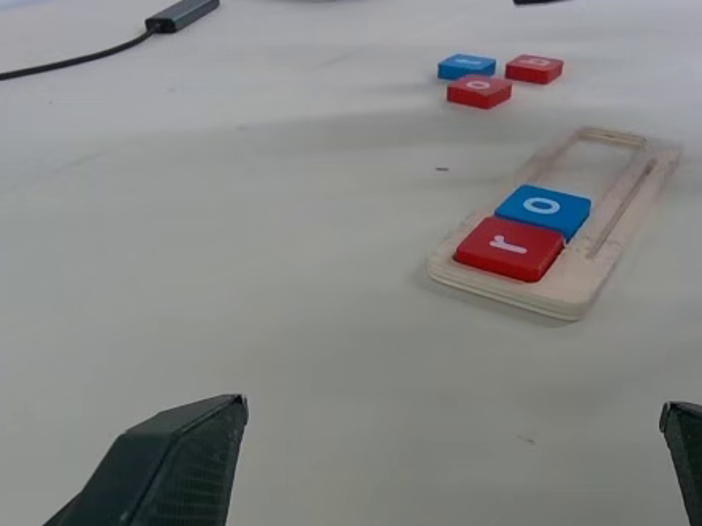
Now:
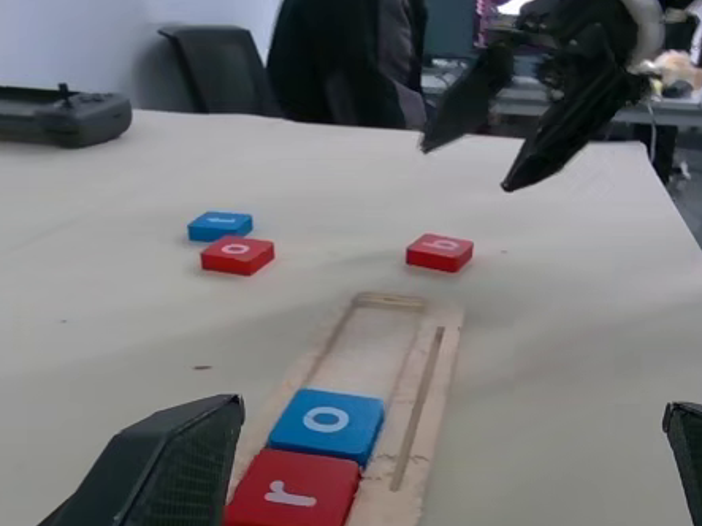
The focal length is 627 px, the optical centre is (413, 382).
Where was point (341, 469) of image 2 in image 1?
[549, 237]
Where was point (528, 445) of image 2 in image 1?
out of view
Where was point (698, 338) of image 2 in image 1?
out of view
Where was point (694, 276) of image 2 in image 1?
out of view
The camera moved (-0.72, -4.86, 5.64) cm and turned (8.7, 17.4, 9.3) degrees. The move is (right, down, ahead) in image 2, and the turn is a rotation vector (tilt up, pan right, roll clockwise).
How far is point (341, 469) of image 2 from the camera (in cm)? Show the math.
Match in image 1: (549, 237)
Lens distortion: small
Corrected for the turn = (549, 237) rotated by (-8.7, -17.4, -9.3) degrees = (339, 332)
Disparity in y = 332 − 469 = -137 px
Pixels from centre = 332 − 382 = -50 px
Depth = (focal length × move down − pixels from centre × move ahead) / disparity = (627 × (-4.86) − (-50) × 5.64) / (-137) = (-3047.22 − (-282)) / (-137) = -2765.22 / (-137) = 20.2 cm
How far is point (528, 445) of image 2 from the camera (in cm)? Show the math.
Match in image 1: out of view, so can't triangulate
Depth by eye ≈ 22.8 cm
